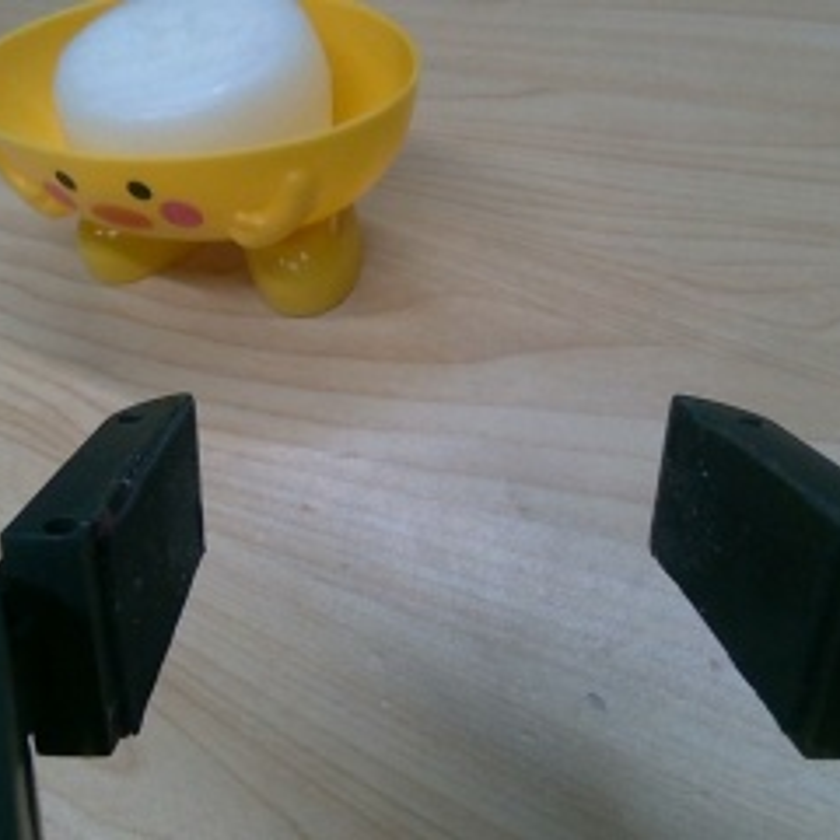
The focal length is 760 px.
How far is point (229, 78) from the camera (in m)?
0.167
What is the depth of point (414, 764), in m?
0.137
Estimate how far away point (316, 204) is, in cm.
17.5
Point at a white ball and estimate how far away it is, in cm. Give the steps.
Pixel: (194, 78)
Edges: (57, 77), (327, 77)
Span in the image = 327 - 57 = 270 px
Physical span ≈ 6.3 cm
Depth = focal length · physical span / span in the image = 760 · 6.3 / 270 = 17.7 cm
